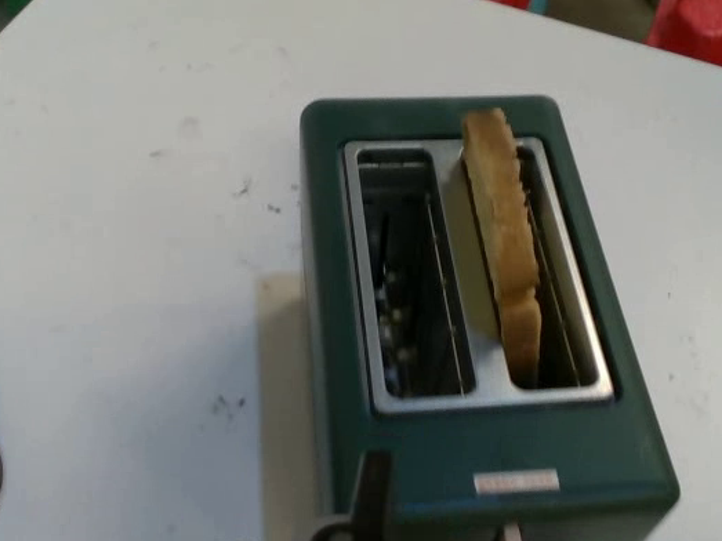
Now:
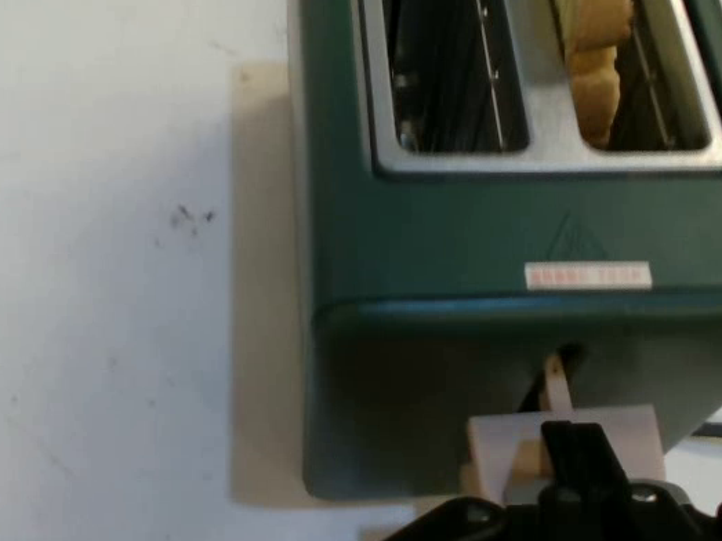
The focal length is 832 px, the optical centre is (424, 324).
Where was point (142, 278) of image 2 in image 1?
[191, 457]
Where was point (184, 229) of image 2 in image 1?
[222, 415]
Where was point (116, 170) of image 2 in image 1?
[168, 369]
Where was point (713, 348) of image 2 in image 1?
[608, 523]
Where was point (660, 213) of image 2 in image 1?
[565, 432]
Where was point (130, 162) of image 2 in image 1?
[178, 361]
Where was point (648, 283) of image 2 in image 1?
[556, 484]
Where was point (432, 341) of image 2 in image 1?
[415, 530]
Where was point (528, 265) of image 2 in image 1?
[476, 476]
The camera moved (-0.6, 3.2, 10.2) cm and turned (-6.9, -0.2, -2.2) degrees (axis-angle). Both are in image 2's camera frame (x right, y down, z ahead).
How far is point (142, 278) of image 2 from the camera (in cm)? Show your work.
Match in image 1: (191, 457)
Lens distortion: small
Corrected for the turn = (191, 457) rotated by (6.9, 0.2, 2.2) degrees = (194, 347)
Shift in y = 347 − 278 = 69 px
Pixels from centre = 347 − 324 = 23 px
Depth = (focal length × move down − pixels from centre × move ahead) ÷ shift = (832 × 3.2 − 23 × 10.2) ÷ 69 = (2662.4 − 234.6) ÷ 69 = 2427.8 ÷ 69 = 35.2 cm
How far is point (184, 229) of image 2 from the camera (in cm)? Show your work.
Match in image 1: (222, 415)
Lens distortion: small
Corrected for the turn = (222, 415) rotated by (6.9, 0.2, 2.2) degrees = (225, 307)
Shift in y = 307 − 229 = 78 px
Pixels from centre = 307 − 324 = -17 px
Depth = (focal length × move down − pixels from centre × move ahead) ÷ shift = (832 × 3.2 − (-17) × 10.2) ÷ 78 = (2662.4 − (-173.4)) ÷ 78 = 2835.8 ÷ 78 = 36.4 cm
